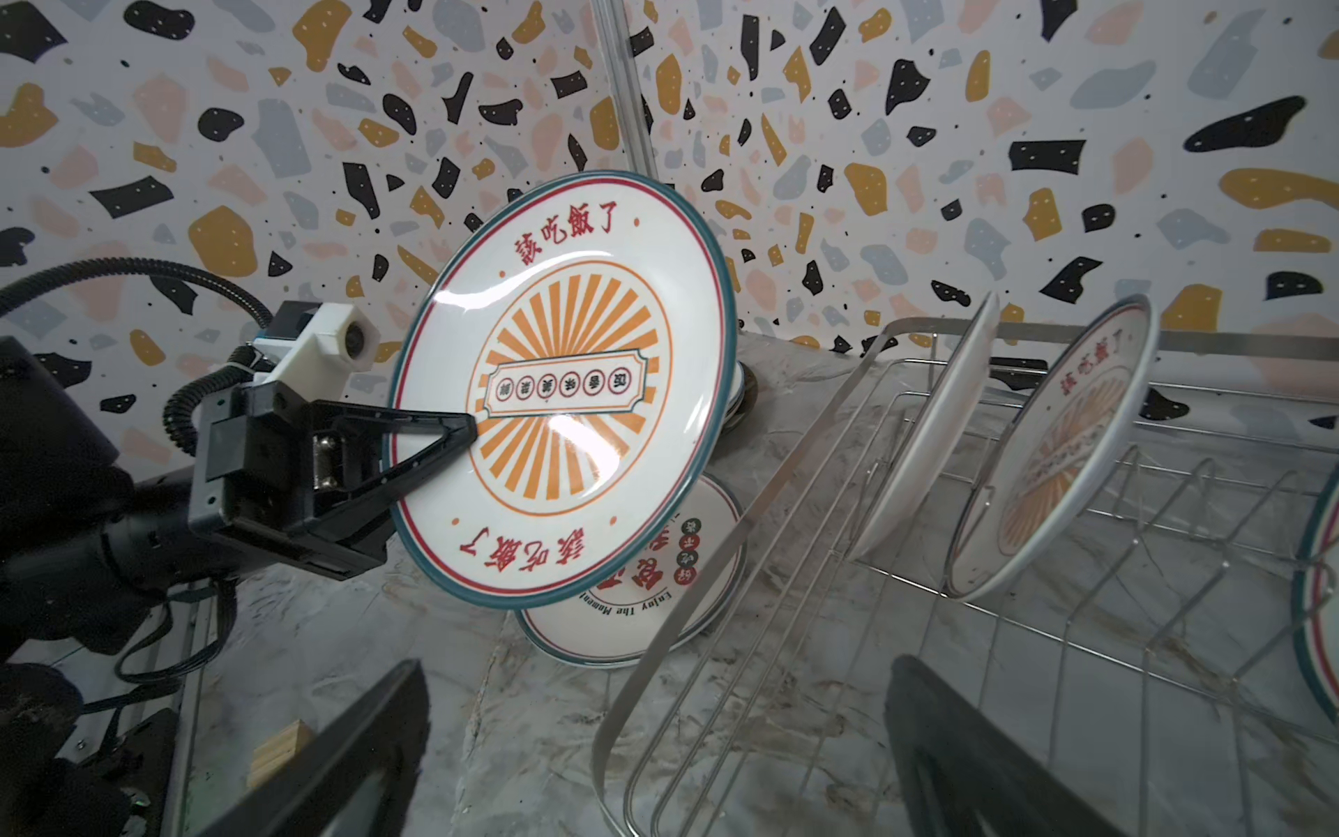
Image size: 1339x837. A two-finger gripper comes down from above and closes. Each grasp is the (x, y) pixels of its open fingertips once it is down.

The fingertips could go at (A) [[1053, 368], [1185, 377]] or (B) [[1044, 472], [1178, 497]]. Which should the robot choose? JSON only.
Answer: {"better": "A", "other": "off_balance"}

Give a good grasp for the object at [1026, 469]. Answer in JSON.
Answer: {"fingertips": [[1033, 370], [1207, 360]]}

